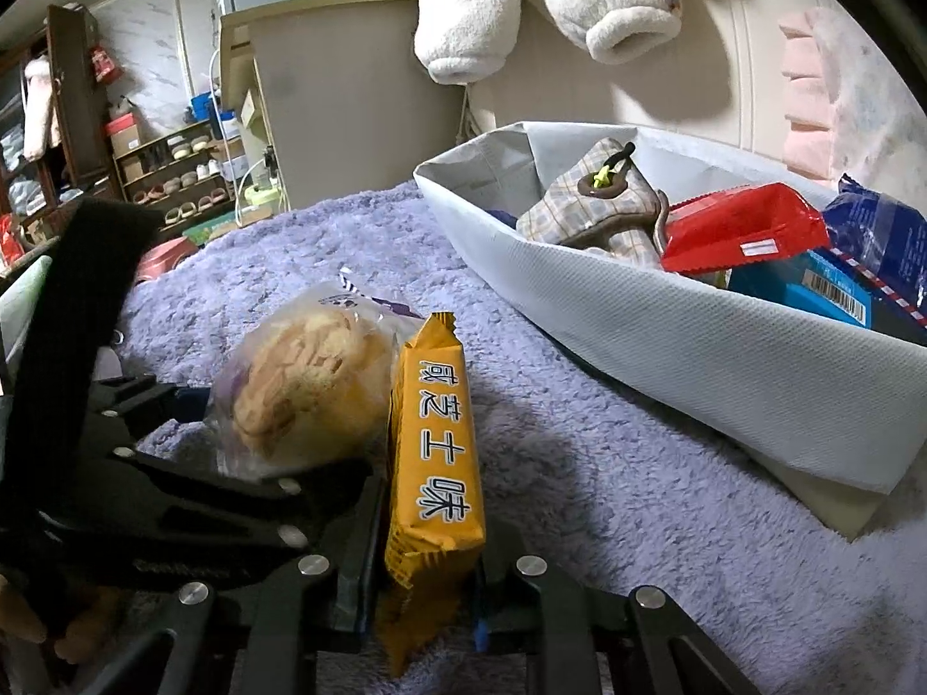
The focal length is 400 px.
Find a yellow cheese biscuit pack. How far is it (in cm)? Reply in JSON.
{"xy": [437, 521], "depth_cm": 7.5}
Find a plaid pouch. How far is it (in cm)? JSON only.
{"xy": [580, 215], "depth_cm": 15.1}
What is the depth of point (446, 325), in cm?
12.8
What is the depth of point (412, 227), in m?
0.373
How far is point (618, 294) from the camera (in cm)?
11.9
